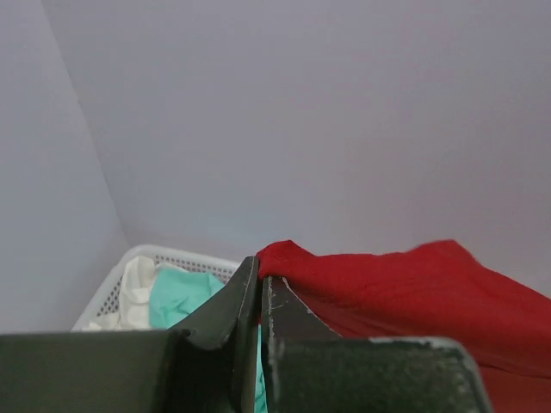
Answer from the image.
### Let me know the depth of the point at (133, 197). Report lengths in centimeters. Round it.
The point at (133, 197) sits about 58 cm away.

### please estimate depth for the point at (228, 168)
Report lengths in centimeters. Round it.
49 cm.

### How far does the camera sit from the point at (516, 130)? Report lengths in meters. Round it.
About 0.38 m from the camera.

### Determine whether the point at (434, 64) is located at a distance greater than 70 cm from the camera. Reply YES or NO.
NO.

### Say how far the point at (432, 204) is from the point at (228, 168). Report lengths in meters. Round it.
My estimate is 0.29 m.

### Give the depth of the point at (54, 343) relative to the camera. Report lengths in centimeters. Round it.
I'd say 3 cm.

